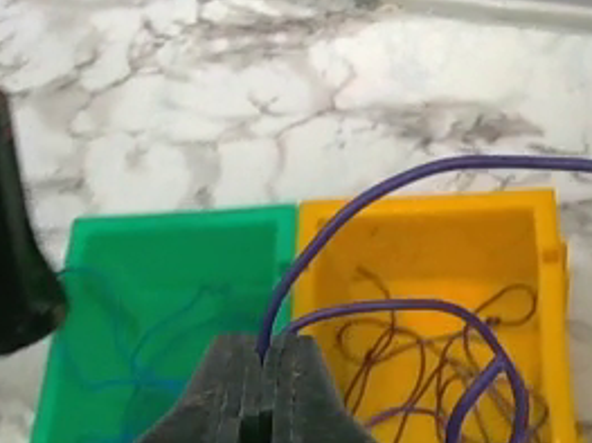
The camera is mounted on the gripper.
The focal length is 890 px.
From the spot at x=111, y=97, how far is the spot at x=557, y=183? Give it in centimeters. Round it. ~30 centimetres
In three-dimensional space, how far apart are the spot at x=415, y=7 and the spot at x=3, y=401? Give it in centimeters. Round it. ~35 centimetres
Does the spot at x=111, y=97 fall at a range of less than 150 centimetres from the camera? Yes
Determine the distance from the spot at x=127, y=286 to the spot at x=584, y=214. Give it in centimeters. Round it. ~25 centimetres
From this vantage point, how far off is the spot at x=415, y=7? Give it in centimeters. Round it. ~58 centimetres
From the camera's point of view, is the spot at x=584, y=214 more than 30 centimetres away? Yes
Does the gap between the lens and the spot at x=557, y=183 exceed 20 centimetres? Yes
